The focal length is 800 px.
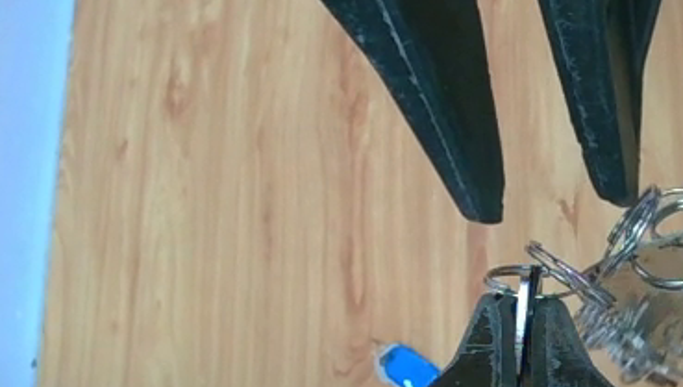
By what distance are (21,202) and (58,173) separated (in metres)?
0.040

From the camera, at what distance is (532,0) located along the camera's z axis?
1.607 ft

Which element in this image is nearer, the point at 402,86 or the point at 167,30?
the point at 402,86

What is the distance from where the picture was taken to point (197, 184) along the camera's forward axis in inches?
26.03

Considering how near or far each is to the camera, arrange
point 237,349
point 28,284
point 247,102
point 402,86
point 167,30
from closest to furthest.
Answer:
1. point 402,86
2. point 237,349
3. point 247,102
4. point 167,30
5. point 28,284

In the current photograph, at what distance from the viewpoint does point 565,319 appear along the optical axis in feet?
0.416

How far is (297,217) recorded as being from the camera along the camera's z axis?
58.3 cm

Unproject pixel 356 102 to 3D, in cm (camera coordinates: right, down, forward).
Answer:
(1.3, -6.2, 56.9)

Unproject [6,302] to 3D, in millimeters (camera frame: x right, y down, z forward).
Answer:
(-279, 95, 767)

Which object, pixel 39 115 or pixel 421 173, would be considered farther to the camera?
pixel 39 115

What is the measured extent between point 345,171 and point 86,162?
11.74 inches

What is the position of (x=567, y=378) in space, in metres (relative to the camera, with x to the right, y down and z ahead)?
(0.029, 0.024, 0.098)

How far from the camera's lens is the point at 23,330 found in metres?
0.773

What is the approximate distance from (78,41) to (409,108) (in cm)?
71.9

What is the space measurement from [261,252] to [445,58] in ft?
1.508

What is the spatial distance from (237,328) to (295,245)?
76 mm

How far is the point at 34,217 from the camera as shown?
0.794m

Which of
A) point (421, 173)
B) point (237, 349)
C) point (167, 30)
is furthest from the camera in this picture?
point (167, 30)

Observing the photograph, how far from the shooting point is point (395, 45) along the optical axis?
143 mm

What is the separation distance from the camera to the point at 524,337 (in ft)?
0.396

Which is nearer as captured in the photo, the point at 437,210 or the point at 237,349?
the point at 437,210

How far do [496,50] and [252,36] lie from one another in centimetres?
22.6

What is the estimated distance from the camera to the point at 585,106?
0.444 ft
